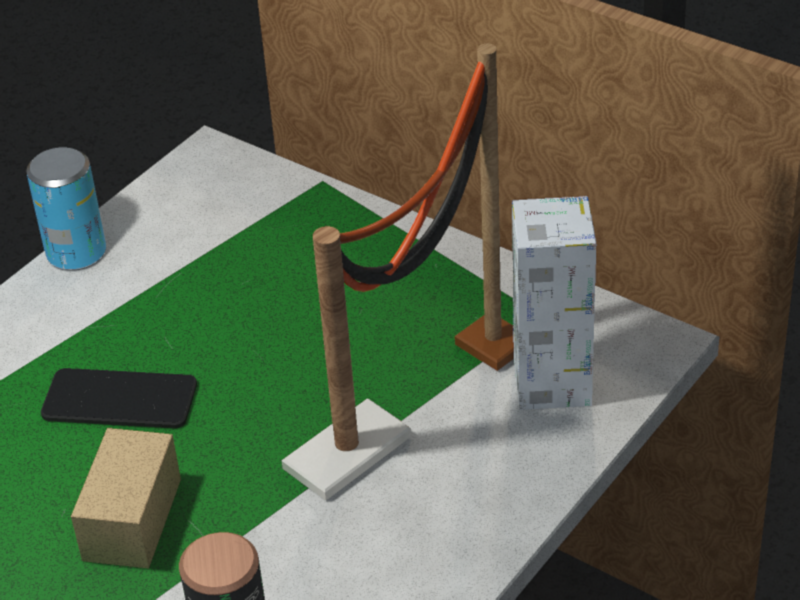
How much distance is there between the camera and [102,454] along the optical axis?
170.3 centimetres

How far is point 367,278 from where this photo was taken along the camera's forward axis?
5.434 feet

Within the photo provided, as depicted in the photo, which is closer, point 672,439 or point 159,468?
point 159,468

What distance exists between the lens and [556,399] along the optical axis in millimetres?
1798

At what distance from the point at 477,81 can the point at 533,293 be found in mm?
206

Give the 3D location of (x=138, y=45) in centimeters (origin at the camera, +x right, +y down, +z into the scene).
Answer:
(-48.9, -47.6, 345.5)

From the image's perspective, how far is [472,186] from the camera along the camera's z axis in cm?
216.8

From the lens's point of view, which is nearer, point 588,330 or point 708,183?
point 588,330

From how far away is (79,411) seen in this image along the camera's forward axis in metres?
1.824

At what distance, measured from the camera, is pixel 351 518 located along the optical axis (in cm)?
171.2

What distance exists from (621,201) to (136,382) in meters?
0.572

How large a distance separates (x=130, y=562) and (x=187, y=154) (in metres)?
0.621

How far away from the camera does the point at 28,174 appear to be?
193.5 cm

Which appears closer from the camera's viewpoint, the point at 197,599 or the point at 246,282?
the point at 197,599

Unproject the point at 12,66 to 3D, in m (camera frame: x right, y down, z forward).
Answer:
(-0.718, -0.432, 3.423)

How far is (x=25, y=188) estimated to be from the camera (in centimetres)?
314.3

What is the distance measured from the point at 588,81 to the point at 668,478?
55.7cm
